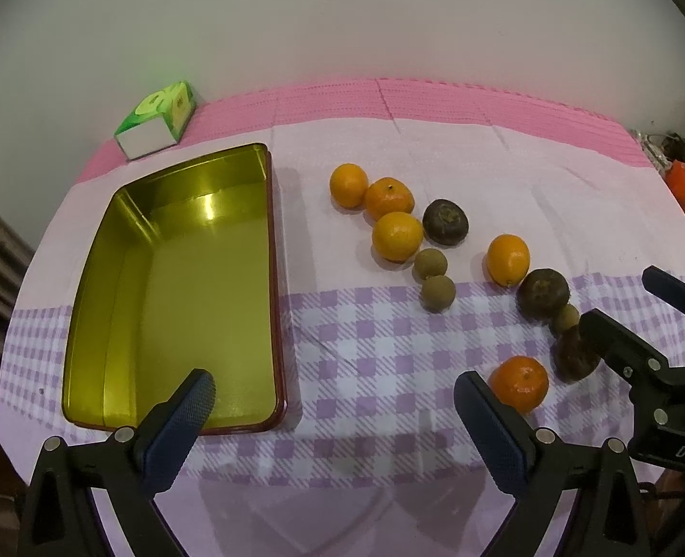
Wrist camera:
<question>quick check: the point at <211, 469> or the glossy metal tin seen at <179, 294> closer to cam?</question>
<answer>the point at <211, 469></answer>
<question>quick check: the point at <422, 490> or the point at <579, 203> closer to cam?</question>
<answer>the point at <422, 490></answer>
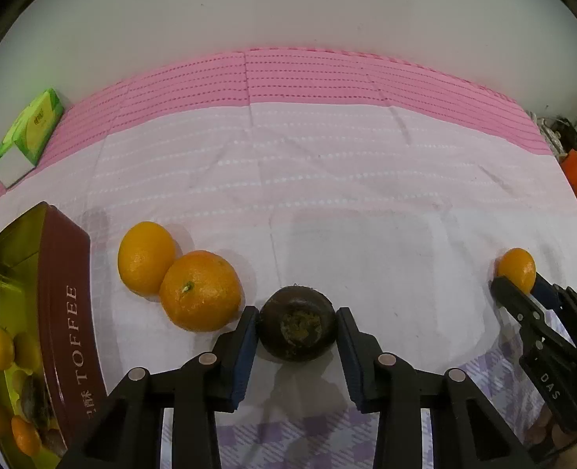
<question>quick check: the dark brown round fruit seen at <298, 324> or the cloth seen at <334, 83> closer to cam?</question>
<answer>the dark brown round fruit</answer>
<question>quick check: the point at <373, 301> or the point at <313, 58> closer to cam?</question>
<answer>the point at <373, 301></answer>
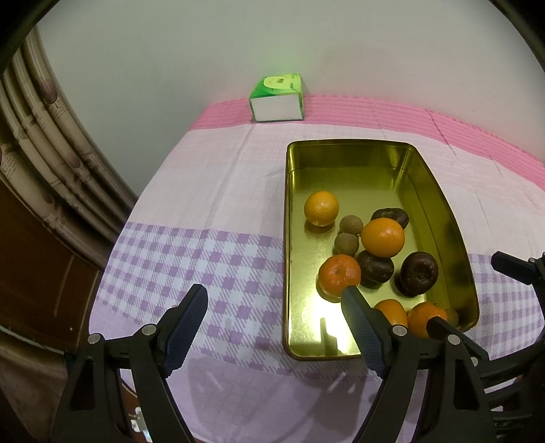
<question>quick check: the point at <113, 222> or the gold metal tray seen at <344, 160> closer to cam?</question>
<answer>the gold metal tray seen at <344, 160></answer>
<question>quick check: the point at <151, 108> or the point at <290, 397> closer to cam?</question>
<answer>the point at <290, 397></answer>
